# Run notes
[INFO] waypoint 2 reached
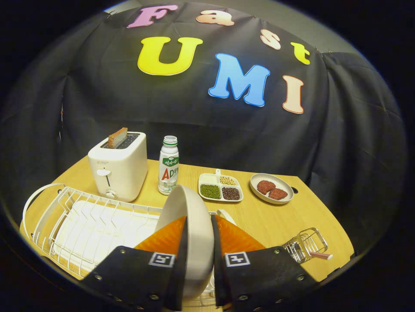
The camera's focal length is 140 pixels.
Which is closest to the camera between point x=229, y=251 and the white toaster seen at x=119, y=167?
point x=229, y=251
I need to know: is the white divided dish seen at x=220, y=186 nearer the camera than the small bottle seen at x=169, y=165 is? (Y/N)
N
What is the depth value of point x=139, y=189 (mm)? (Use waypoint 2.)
~365 mm
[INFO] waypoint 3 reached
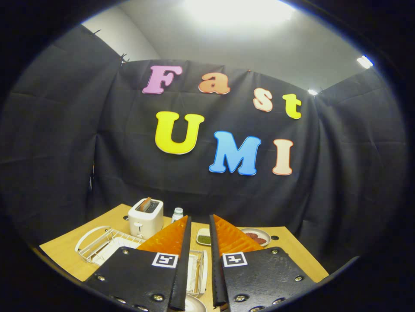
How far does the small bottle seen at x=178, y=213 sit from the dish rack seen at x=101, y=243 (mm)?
~387 mm
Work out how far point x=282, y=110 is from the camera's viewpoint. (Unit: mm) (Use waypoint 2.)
~759 mm
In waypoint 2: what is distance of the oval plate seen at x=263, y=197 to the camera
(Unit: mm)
~451 mm
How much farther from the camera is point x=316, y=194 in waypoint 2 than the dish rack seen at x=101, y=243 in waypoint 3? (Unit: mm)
443 mm
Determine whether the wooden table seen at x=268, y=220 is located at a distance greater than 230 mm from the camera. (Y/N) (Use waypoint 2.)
Y
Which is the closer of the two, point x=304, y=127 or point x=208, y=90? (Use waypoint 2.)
point x=208, y=90
